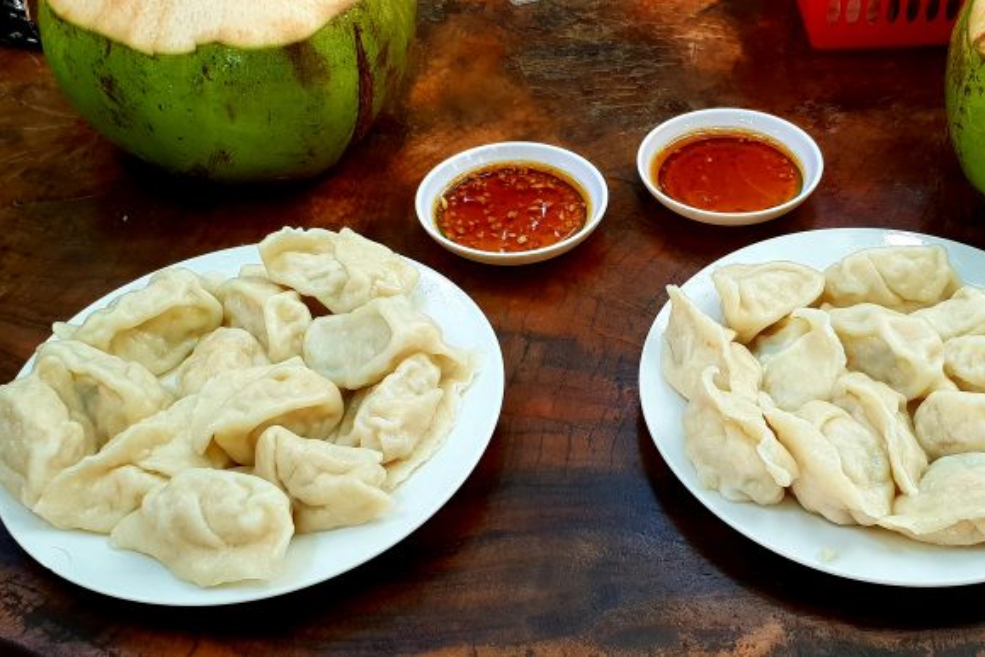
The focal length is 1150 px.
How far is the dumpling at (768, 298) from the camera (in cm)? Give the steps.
Edge pixels: (713, 286), (824, 287)
Actual size ≈ 5.4 cm
Apparent size = √((824 − 713)² + (287 − 286)²) = 111 px
Depth = focal length × actual size / apparent size = 1150 × 5.4 / 111 = 55.9 cm
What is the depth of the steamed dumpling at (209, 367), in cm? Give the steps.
Edge pixels: (161, 381), (260, 342)
Actual size ≈ 4.9 cm
Apparent size = √((260 − 161)² + (381 − 342)²) = 106 px
Depth = focal length × actual size / apparent size = 1150 × 4.9 / 106 = 53.2 cm
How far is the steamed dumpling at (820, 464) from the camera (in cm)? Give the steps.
Edge pixels: (816, 400), (862, 525)
Actual size ≈ 5.5 cm
Apparent size = √((862 − 816)² + (525 − 400)²) = 133 px
Depth = focal length × actual size / apparent size = 1150 × 5.5 / 133 = 47.6 cm
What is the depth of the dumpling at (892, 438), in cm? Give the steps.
Edge pixels: (842, 376), (917, 489)
Actual size ≈ 6.0 cm
Apparent size = √((917 − 842)² + (489 − 376)²) = 136 px
Depth = focal length × actual size / apparent size = 1150 × 6.0 / 136 = 50.7 cm
